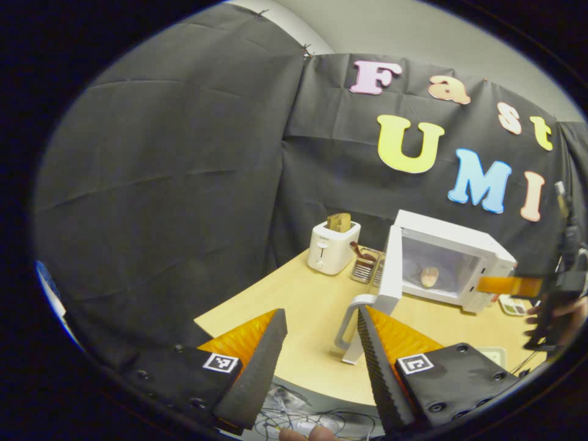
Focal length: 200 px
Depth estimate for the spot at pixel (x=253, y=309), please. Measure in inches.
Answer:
18.3
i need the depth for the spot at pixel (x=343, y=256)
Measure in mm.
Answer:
666
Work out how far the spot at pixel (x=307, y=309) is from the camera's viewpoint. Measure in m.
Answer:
0.484
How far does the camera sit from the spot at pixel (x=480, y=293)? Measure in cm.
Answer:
36.8
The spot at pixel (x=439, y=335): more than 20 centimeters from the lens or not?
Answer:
Yes.
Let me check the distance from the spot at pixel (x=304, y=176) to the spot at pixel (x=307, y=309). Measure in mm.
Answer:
776
